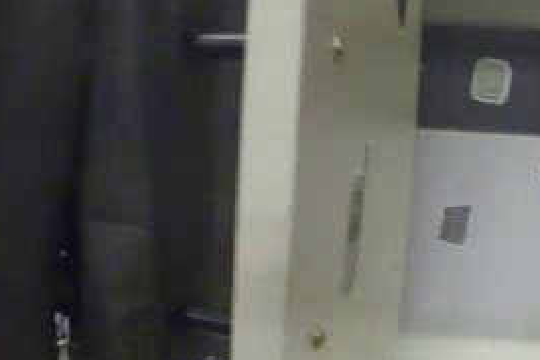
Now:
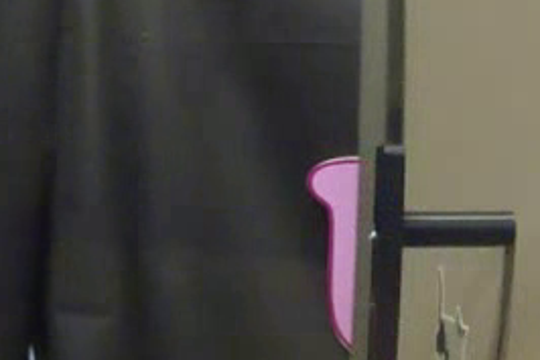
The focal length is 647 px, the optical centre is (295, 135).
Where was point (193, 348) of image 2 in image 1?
[219, 259]
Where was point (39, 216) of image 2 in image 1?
[77, 128]
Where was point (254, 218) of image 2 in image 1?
hidden
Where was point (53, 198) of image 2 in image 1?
[91, 112]
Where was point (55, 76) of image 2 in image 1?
out of view
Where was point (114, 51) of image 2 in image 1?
out of view
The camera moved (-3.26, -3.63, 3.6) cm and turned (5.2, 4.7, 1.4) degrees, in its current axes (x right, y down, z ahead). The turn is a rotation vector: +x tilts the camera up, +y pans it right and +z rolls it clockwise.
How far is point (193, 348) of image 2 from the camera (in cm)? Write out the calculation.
Same point in image 1: (219, 259)
Lens distortion: too large to triangulate
Depth ≈ 70.3 cm
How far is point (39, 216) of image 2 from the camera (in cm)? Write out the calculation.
Same point in image 1: (77, 128)
Lens distortion: too large to triangulate
Depth ≈ 63.8 cm
